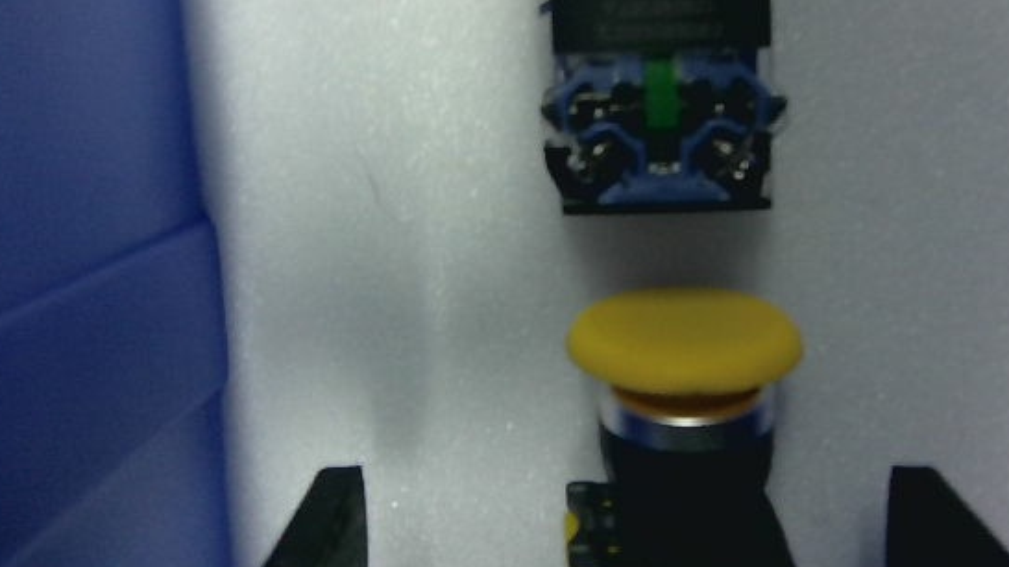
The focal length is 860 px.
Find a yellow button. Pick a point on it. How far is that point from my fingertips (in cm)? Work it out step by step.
Where the fingertips would meet: at (634, 484), depth ~ 16.0 cm
Yellow button: at (668, 340), depth ~ 14.1 cm
Ahead = object depth - fingertip depth = 14.1 - 16.0 = -1.9 cm
Right of the fingertips ~ 0.4 cm
Down from the fingertips ~ -3.1 cm
Distance = sqrt(ahead**2 + right**2 + down**2) = sqrt((-1.9)**2 + 0.4**2 + (-3.1)**2) = 3.7 cm
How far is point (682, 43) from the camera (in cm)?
13.0
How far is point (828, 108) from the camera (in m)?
0.158
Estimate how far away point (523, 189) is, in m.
0.161
